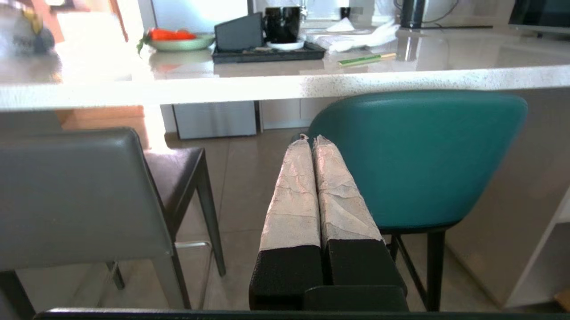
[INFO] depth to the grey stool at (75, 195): 47.1 cm.
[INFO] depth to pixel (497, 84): 55.0 cm.
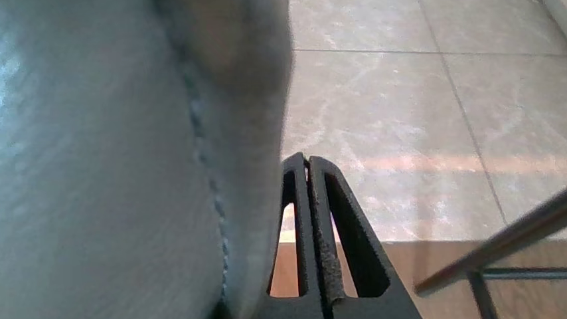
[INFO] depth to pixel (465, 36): 134.2 cm.
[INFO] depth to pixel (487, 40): 133.6 cm.
